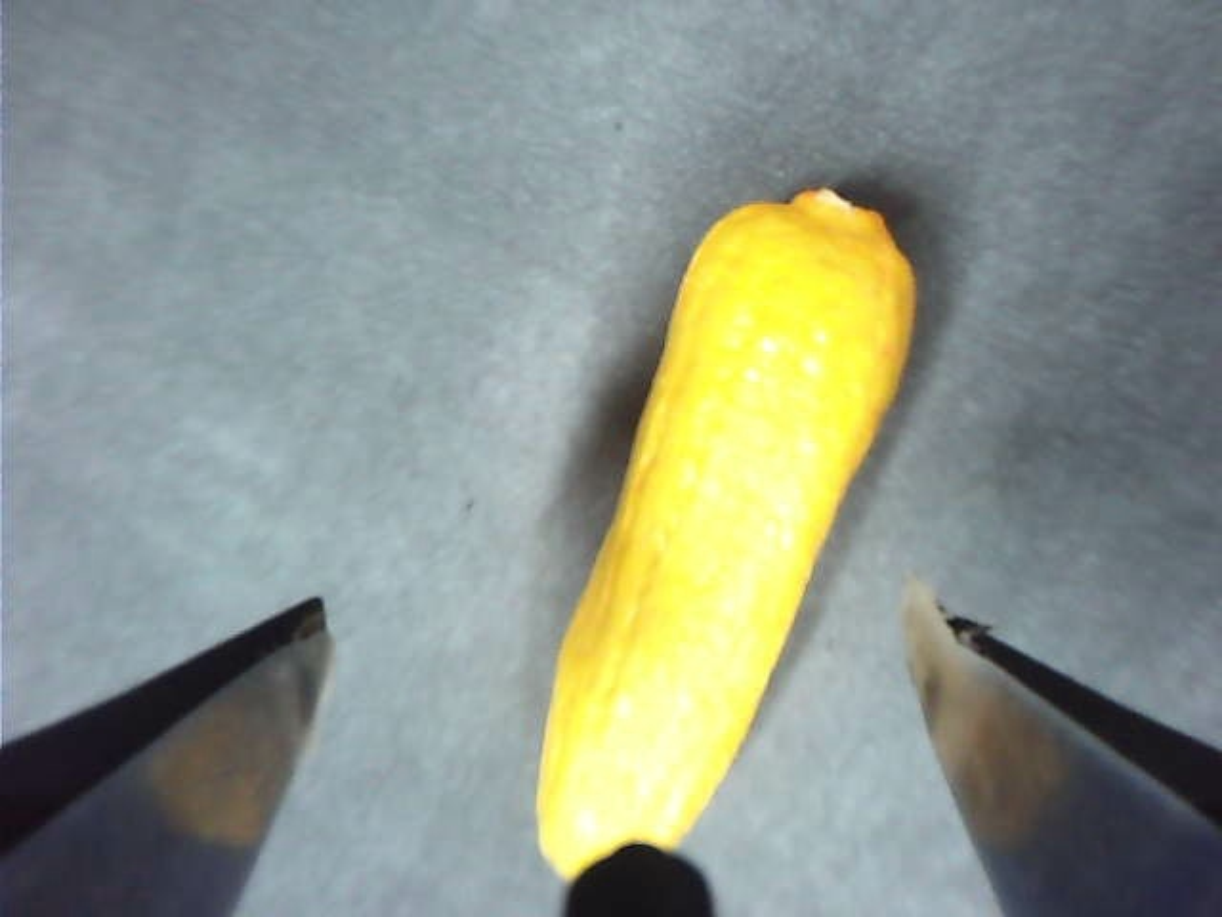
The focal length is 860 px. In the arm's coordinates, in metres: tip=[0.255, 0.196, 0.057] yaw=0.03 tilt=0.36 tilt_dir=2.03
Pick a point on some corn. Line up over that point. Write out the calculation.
Corn: at (736, 514)
Where the gripper would land: (630, 614)
Offset right in the image ≈ 0.017 m
Offset up in the image ≈ 0.017 m
Image right, in the arm's axes = (cos(yaw), sin(yaw)) = (cos(0.03), sin(0.03)) = (1.000, 0.030)
Image up, in the arm's axes = (-sin(yaw), cos(yaw)) = (-0.030, 1.000)
Move = offset right × image right + offset up × image up = 0.017 × (1.000, 0.030) + 0.017 × (-0.030, 1.000) = (0.016, 0.018) m
New position = tip + move = (0.255, 0.196) + (0.016, 0.018) = (0.271, 0.214) m
Length of the move = √(0.016² + 0.018²) = 0.024 m
Already lined up (within 0.02 m)? 0.024 ≥ 0.02, so no
